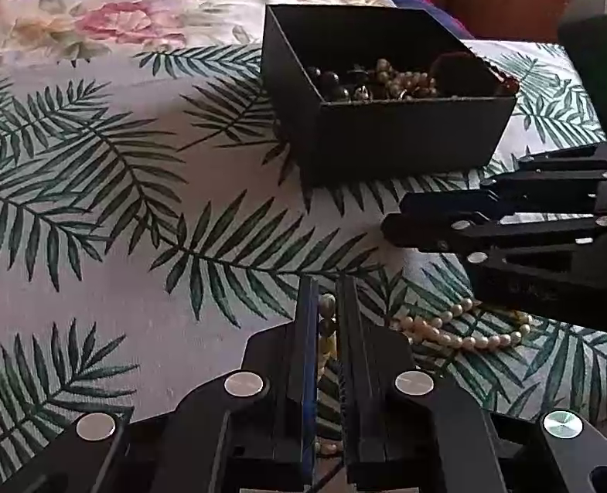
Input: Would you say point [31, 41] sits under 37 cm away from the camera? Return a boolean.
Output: false
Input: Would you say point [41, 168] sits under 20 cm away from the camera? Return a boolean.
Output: false
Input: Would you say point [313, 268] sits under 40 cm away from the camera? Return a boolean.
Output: true
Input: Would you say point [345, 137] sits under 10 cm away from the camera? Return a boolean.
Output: false
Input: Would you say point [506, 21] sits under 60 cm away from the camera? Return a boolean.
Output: false
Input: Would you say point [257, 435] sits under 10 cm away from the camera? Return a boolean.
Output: true
